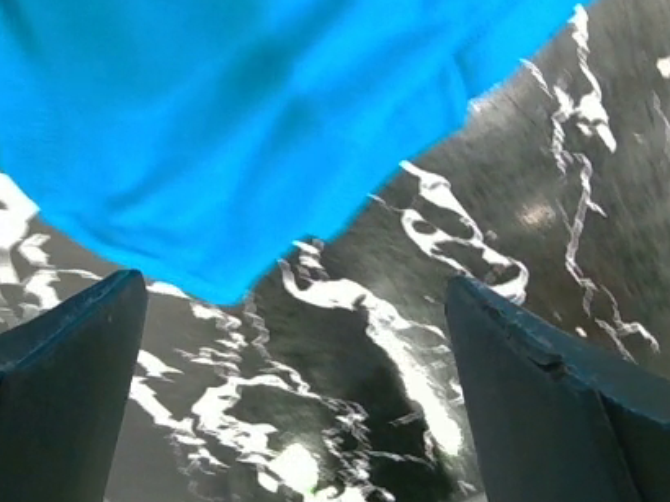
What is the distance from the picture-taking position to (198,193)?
0.219 meters

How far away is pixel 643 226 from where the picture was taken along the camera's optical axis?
0.288m

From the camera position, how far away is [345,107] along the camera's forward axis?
0.672 feet

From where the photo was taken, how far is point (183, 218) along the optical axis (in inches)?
8.79

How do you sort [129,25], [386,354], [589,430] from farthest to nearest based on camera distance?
[386,354] → [129,25] → [589,430]

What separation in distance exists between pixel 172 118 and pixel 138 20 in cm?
3.4

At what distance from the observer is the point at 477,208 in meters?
0.266

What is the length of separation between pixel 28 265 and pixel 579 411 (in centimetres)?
21.9

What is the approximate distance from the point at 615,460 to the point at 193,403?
25.0 centimetres

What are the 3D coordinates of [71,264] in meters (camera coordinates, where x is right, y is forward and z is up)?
(-0.103, 0.245, -0.005)

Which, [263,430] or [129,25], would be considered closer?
[129,25]

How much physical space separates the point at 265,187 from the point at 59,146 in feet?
0.235

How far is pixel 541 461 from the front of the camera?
9.7cm

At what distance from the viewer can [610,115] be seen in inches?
9.90

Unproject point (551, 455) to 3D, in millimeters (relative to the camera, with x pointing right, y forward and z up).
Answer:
(30, 93, -29)

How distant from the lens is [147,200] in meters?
0.218

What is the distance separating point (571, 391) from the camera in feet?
0.282

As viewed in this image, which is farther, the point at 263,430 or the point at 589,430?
the point at 263,430

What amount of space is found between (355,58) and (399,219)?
0.270ft

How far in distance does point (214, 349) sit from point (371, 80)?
143 mm

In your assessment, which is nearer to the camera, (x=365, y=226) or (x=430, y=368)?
(x=365, y=226)

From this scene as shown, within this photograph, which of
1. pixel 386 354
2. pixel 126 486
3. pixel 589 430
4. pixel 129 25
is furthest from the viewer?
pixel 126 486

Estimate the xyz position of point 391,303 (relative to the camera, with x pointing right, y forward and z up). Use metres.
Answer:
(0.025, 0.287, -0.023)
